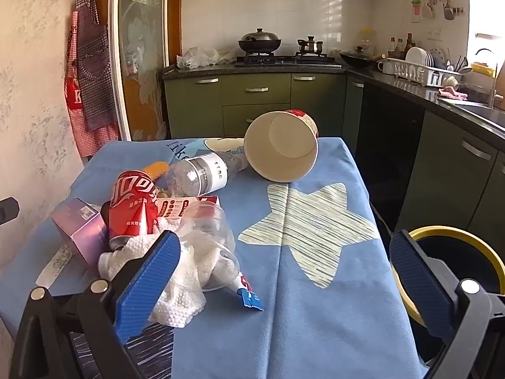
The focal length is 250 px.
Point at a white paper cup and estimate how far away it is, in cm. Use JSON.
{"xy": [281, 148], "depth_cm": 46.9}
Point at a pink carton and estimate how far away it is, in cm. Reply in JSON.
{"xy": [81, 224], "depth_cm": 22.6}
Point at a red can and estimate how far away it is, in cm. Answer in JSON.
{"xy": [134, 211], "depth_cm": 27.0}
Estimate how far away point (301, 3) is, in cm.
185.3
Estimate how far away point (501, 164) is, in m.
0.532
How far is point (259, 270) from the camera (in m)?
0.289
